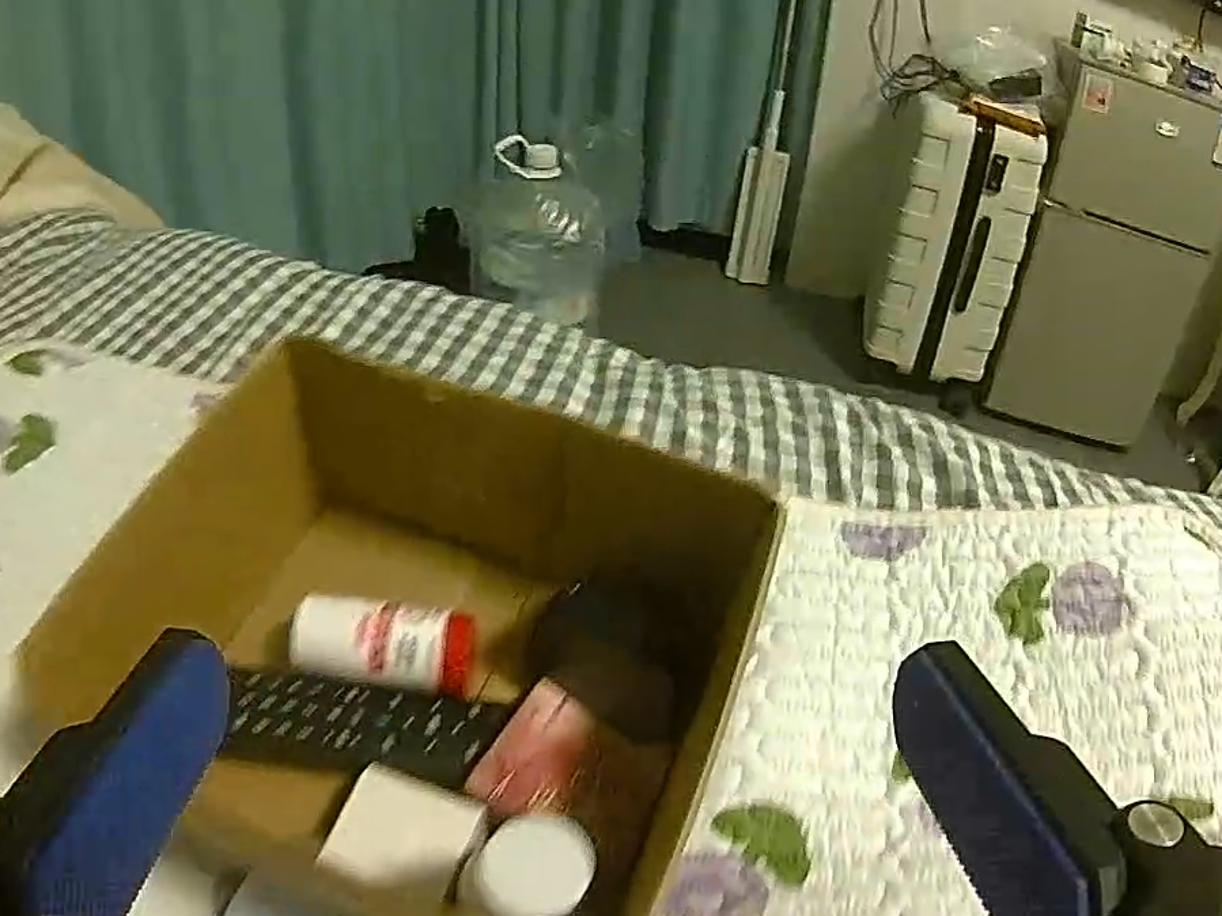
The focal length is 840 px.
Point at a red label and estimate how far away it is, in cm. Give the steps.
Location: (377, 643)
Edge pixels: (349, 638), (447, 648)
Span in pixels = √((447 - 349)² + (648 - 638)²) = 99 px
Actual span ≈ 4.0 cm
Depth = focal length × actual span / span in pixels = 840 × 4.0 / 99 = 33.9 cm
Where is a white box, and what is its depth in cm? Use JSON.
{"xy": [401, 828], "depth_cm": 27.8}
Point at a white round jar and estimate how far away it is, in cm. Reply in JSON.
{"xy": [526, 869], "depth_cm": 21.2}
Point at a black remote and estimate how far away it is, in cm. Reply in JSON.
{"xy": [360, 719], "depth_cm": 31.5}
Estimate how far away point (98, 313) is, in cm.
52.0
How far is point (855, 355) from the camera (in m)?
1.874
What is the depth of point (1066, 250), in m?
1.420
